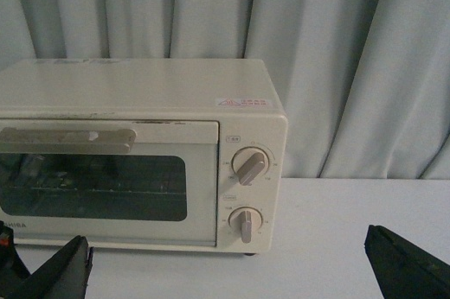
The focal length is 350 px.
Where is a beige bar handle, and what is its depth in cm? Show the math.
Pixel: (64, 138)
Edge pixels: (63, 130), (63, 153)
Span in pixels = 153 - 130 = 23 px
Actual span ≈ 2.2 cm
Distance from the camera = focal length * actual span / span in pixels = 350 * 2.2 / 23 = 33.5 cm
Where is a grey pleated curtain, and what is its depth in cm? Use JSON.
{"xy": [324, 54], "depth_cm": 47.8}
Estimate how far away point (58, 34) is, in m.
0.49
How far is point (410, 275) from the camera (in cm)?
8.2
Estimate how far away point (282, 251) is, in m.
0.45
